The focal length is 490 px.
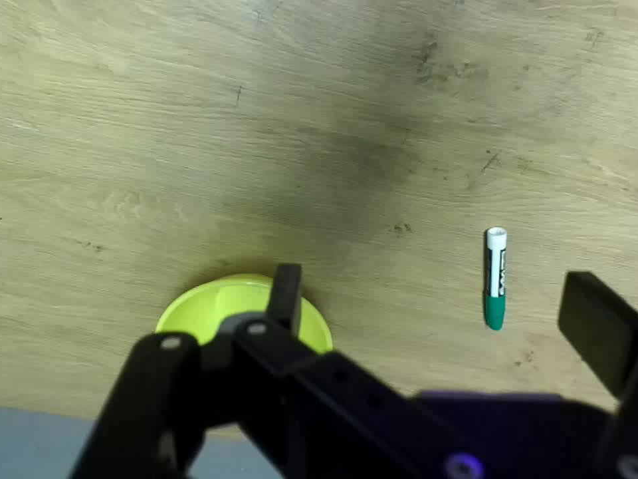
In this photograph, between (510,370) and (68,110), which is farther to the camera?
(510,370)

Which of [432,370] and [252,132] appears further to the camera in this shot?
[432,370]

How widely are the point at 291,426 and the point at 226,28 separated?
368 mm

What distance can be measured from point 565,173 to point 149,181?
0.397 meters

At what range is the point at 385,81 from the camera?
1.372ft

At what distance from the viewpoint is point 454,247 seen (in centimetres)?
50.4

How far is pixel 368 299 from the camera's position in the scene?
53.2cm

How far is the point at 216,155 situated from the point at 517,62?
27.4 cm

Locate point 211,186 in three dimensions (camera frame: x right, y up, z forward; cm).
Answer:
(-10.1, 5.0, 46.2)

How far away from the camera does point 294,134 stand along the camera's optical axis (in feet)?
1.442

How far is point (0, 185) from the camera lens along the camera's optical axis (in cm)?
45.4

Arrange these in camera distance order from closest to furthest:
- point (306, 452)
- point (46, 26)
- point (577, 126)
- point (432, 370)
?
point (306, 452) → point (46, 26) → point (577, 126) → point (432, 370)

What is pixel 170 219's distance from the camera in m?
0.477

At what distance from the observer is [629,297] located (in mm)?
549

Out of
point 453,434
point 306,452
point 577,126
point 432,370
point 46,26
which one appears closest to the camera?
point 453,434

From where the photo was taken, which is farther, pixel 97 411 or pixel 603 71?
pixel 97 411

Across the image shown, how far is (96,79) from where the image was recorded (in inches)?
16.17

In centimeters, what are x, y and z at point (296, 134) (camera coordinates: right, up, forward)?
(-2.0, 9.5, 43.9)

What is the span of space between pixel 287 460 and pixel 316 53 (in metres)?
0.363

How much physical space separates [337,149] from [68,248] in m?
0.282

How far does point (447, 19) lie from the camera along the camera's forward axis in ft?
1.295

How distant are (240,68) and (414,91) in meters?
0.150

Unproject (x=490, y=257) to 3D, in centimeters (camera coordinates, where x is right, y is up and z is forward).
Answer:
(17.6, -1.9, 49.6)
